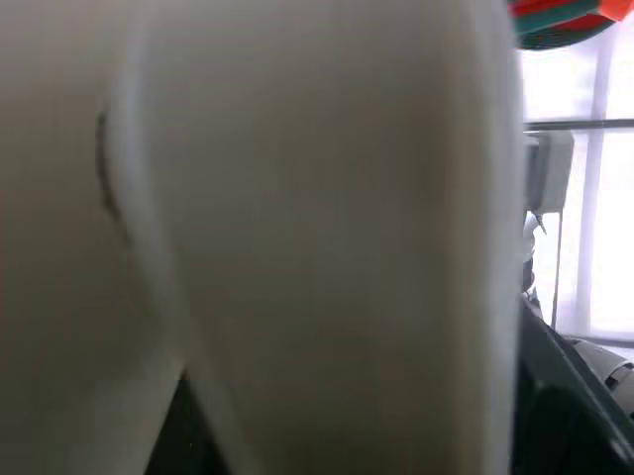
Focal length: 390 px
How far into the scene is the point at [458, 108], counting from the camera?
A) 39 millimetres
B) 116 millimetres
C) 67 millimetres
C
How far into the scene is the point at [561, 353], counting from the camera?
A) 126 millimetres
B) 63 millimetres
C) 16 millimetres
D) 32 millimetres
B
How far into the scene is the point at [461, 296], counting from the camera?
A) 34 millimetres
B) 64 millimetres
B
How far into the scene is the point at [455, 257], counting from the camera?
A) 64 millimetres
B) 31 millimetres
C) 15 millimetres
A
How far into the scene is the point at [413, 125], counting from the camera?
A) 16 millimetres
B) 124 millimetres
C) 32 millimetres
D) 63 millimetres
D
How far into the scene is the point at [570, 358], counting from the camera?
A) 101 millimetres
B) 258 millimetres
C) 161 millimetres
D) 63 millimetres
D
